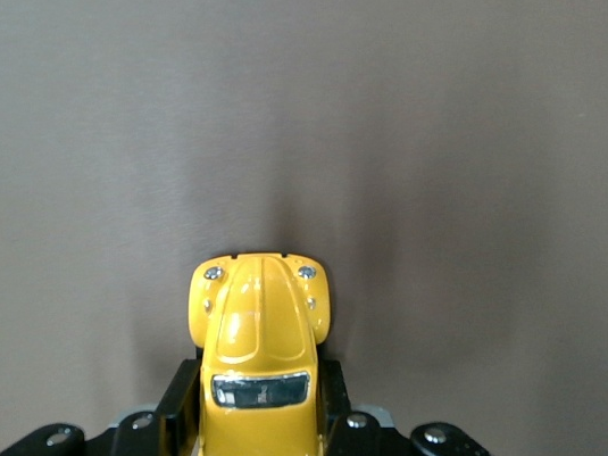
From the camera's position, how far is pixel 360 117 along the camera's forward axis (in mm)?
158

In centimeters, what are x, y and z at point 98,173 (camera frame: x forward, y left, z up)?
(15.5, 7.4, 2.0)

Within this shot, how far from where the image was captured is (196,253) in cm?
15.9

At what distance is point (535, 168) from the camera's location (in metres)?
0.162

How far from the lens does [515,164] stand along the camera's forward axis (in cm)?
16.2

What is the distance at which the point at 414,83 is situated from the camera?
158 millimetres

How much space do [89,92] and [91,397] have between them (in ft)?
0.368

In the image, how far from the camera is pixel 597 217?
6.48 inches

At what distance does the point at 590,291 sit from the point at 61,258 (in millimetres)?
195

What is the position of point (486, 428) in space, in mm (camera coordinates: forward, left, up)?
(170, -69, -75)

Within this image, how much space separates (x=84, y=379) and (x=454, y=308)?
5.50 inches

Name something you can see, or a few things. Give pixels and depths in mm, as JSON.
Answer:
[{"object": "car", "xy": [257, 376], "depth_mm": 128}]

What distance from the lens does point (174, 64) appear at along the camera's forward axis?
153 mm

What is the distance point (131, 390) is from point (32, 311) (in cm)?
4.7

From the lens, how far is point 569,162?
162 millimetres
